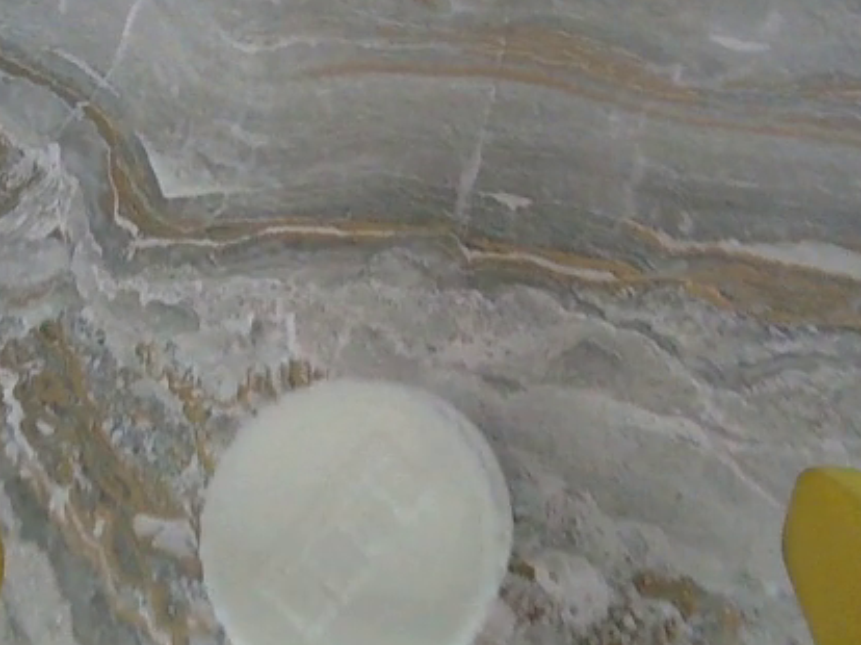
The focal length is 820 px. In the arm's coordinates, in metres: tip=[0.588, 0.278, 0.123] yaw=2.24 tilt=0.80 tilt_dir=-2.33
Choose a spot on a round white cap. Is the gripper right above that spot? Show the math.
Round white cap: at (356, 535)
Going straight down, the gripper lands at: (405, 512)
Gap right in the picture ≈ -0.006 m
Gap up in the picture ≈ -0.003 m
Picture right, in the arm's axes = (cos(yaw), sin(yaw)) = (cos(2.24), sin(2.24)) = (-0.620, 0.784)
Picture up, in the arm's axes = (-sin(yaw), cos(yaw)) = (-0.784, -0.620)
Move = gap right × picture right + gap up × picture up = -0.006 × (-0.620, 0.784) + (-0.003) × (-0.784, -0.620) = (0.006, -0.003) m
New position = tip + move = (0.588, 0.278) + (0.006, -0.003) = (0.594, 0.275) m
Length of the move = √(0.006² + (-0.003)²) = 0.007 m
Lined up (within 0.02 m)? 0.007 < 0.02, so yes
